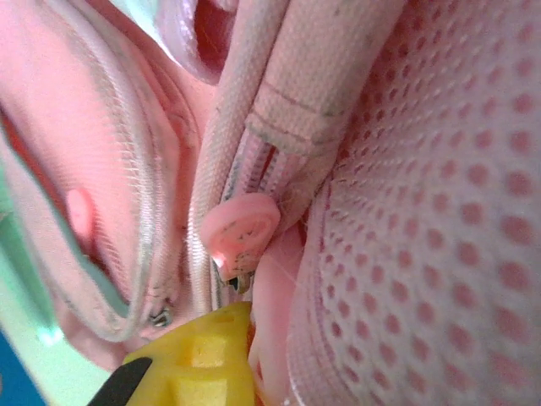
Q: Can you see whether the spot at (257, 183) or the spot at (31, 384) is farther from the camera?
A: The spot at (31, 384).
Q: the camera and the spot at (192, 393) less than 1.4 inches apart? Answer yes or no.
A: No.
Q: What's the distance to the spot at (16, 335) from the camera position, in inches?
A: 21.9 inches.
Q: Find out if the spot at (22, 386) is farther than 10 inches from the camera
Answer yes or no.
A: Yes.
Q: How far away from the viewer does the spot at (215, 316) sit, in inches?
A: 3.2 inches.
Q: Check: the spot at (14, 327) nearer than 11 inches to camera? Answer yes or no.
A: No.
